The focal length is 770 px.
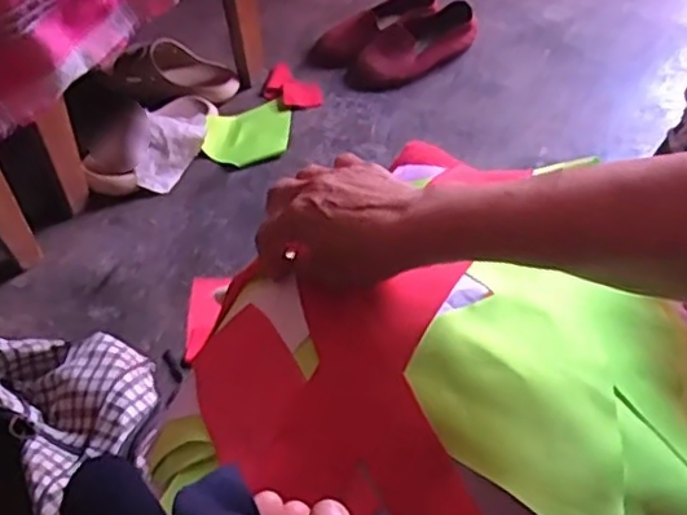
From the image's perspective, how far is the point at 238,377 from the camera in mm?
464

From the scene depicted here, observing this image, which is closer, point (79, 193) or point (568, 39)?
point (79, 193)

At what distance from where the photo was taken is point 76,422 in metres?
0.757

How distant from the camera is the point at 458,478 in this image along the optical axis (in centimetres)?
40.0

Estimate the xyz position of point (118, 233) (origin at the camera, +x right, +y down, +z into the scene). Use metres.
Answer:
(-0.295, -0.031, 0.999)

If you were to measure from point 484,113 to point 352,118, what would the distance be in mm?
194

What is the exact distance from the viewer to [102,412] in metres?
0.746

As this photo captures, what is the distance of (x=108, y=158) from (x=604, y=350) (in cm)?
73.8

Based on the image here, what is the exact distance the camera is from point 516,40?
4.209ft

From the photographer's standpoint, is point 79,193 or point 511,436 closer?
point 511,436

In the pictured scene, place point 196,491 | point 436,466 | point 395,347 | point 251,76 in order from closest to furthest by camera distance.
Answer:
point 196,491 → point 436,466 → point 395,347 → point 251,76

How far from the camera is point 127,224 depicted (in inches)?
39.81

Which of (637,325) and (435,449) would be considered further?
(637,325)

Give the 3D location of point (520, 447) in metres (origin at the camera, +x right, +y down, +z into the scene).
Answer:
(0.095, 0.101, 0.411)

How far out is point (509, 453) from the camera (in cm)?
40.9

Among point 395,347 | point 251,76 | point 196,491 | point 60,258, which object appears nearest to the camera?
point 196,491

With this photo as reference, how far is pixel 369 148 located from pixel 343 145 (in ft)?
0.123

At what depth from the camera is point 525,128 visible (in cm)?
111.7

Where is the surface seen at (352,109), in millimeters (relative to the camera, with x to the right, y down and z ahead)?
(14, -223, 1156)

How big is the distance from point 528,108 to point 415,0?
0.914 feet

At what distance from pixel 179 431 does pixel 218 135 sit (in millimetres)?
715

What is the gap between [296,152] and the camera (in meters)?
1.091

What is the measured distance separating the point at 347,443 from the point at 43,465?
0.411 meters
